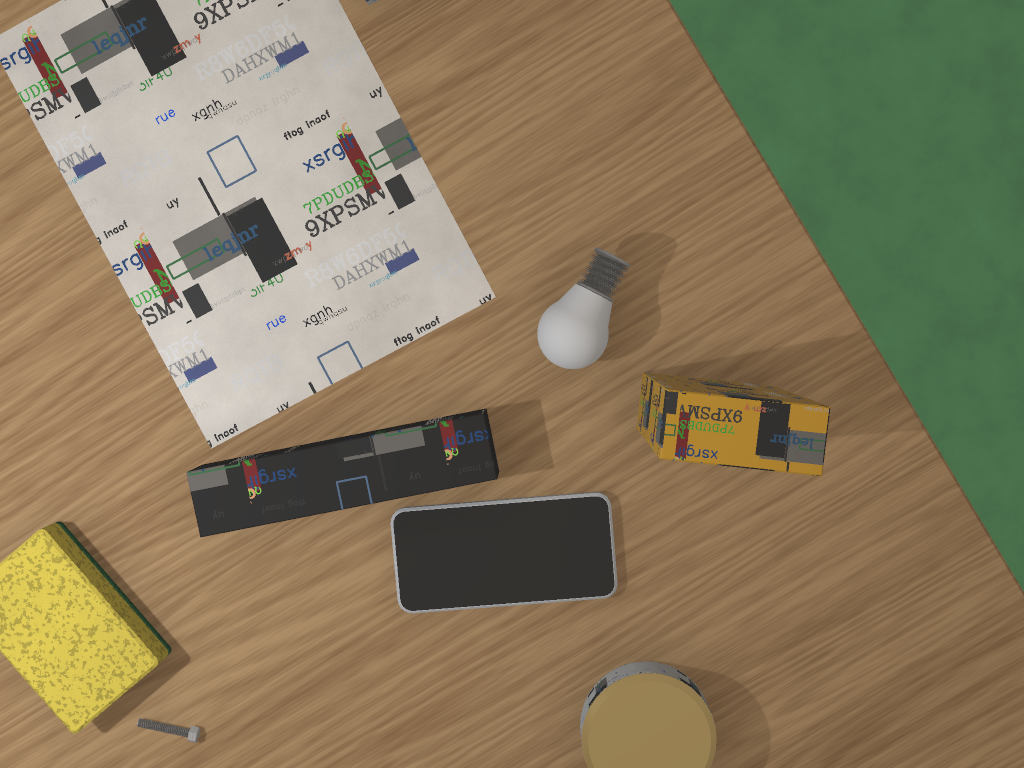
The camera is separated from the point at x=83, y=692 by 31.4 inches.
The camera is separated from the point at x=441, y=508 by 31.8 inches.
The camera is separated from the phone at x=504, y=552 by 31.8 inches.
The camera is separated from the sponge at x=72, y=627 by 31.3 inches.
The camera is separated from the box at x=343, y=473 by 30.6 inches.
The camera is separated from the point at x=700, y=545 by 32.0 inches.
